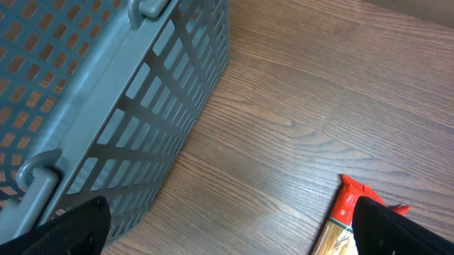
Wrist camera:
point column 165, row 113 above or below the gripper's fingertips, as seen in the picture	above
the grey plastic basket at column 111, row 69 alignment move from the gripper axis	left 0.066 meters, up 0.045 meters
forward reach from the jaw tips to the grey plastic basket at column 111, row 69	0.061 meters
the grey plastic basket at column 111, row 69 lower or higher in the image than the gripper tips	higher
